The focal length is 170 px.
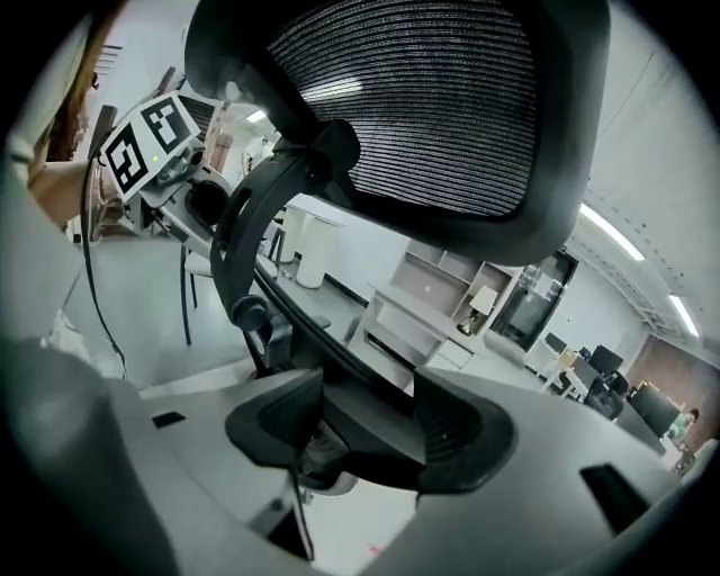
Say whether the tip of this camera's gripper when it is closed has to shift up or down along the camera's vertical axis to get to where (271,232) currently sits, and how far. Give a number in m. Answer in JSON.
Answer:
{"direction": "up", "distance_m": 0.377}

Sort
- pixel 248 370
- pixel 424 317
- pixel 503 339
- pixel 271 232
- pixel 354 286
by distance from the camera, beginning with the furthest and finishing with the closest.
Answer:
pixel 503 339
pixel 354 286
pixel 424 317
pixel 271 232
pixel 248 370

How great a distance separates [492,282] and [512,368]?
294.0 cm

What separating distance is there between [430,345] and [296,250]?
208.5 centimetres

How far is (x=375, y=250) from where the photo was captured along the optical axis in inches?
68.85

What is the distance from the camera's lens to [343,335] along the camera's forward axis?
4.702ft

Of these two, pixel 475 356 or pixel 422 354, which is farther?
pixel 422 354

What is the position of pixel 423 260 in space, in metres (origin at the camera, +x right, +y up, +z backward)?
(0.532, 0.230, -1.437)

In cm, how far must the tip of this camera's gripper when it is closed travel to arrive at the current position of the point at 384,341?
144.4

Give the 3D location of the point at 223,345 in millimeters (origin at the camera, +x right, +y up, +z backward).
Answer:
(-805, -343, -792)

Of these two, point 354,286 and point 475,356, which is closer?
point 475,356

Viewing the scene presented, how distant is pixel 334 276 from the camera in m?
2.07

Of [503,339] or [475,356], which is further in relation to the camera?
[503,339]

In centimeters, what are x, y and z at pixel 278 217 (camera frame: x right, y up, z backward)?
(-99.2, 81.1, -180.3)

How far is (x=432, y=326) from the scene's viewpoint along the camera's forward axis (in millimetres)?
1083

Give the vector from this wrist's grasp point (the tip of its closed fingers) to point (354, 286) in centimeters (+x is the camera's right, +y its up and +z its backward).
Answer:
(-8.3, 5.6, -182.7)

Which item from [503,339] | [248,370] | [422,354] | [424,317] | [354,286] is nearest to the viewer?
[248,370]

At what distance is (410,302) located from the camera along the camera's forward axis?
4.362 ft

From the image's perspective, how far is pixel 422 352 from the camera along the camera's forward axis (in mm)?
1478

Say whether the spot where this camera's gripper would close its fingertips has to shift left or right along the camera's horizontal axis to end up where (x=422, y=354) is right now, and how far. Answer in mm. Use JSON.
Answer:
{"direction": "right", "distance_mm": 553}

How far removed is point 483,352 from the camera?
980 millimetres

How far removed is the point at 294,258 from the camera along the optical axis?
2.33 metres

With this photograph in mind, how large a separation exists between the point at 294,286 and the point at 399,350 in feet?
4.00

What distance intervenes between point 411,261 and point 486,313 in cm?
76.9

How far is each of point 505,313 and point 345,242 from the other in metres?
3.89

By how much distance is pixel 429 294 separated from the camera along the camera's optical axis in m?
1.48

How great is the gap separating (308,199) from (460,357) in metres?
2.54
